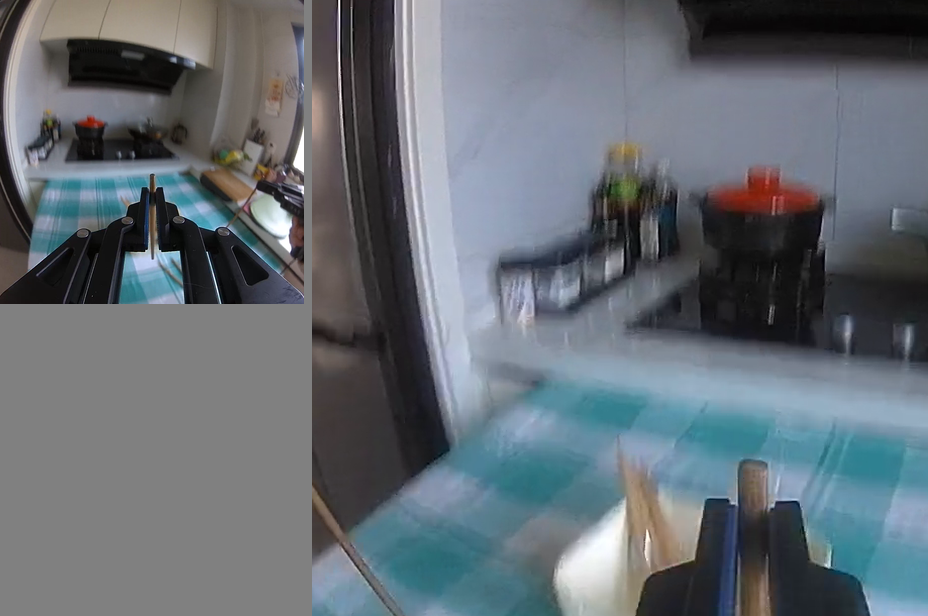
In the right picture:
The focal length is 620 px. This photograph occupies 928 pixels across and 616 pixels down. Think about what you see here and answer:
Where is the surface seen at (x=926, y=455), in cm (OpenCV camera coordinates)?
(35.7, 17.4, 65.3)

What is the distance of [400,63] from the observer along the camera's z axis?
83.2 centimetres

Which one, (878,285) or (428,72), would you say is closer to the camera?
(428,72)

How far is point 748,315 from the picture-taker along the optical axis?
0.98 meters

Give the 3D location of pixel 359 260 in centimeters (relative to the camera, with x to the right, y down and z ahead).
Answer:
(-46.2, -8.6, 102.4)

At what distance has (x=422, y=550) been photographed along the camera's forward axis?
0.60m

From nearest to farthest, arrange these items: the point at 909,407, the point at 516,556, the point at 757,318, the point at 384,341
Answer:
the point at 516,556, the point at 909,407, the point at 757,318, the point at 384,341

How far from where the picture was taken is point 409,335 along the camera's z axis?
39.07 inches

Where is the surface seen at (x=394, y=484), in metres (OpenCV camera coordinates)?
(-0.478, 0.347, 1.190)

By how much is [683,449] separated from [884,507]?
252 mm

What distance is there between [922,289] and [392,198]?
3.043ft

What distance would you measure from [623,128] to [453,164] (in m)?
0.54

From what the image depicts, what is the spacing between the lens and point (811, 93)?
3.850 ft

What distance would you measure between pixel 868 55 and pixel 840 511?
2.983ft

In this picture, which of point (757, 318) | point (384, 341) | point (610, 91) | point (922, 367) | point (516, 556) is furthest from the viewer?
point (610, 91)

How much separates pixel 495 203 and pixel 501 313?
0.19 meters

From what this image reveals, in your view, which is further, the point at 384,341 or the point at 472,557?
the point at 384,341

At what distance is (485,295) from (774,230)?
49.0 centimetres

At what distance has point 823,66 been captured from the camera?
114.5 centimetres

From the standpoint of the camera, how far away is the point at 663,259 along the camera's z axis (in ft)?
4.38

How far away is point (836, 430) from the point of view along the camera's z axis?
73.1 cm

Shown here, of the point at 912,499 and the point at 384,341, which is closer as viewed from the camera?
the point at 912,499

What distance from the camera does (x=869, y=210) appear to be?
1.18 m
